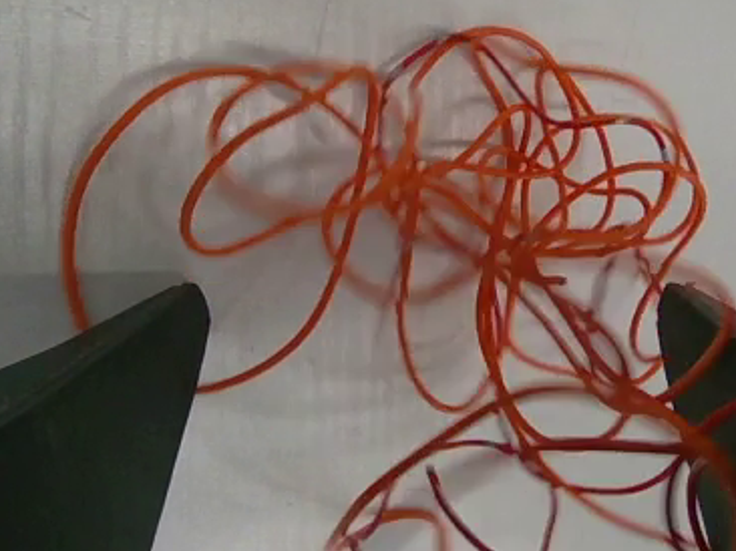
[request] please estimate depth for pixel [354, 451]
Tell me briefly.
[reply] That's 7.4in.
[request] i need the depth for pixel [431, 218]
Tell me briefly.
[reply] Approximately 7.3in.
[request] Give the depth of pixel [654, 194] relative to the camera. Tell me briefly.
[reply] Close to 8.9in.
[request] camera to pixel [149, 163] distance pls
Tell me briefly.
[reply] The depth is 5.8in.
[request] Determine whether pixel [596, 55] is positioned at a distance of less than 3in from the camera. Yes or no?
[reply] no
